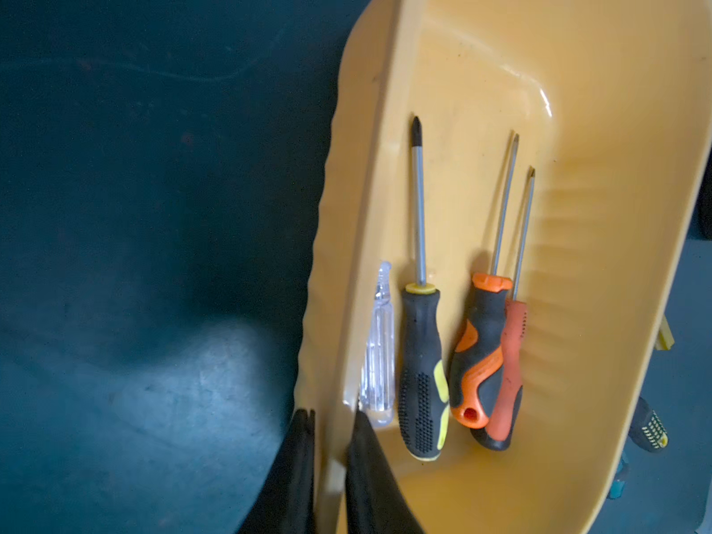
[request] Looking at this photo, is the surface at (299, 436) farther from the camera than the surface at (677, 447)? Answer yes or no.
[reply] no
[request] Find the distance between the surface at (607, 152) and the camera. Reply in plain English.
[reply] I'd say 161 millimeters.
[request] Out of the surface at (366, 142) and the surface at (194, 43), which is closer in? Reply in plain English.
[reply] That would be the surface at (366, 142).
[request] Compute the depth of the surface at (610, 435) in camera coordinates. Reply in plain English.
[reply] 157 millimeters from the camera.
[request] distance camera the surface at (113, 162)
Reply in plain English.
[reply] It's about 92 millimeters away.
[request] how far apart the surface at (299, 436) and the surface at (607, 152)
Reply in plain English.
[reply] I get 190 millimeters.
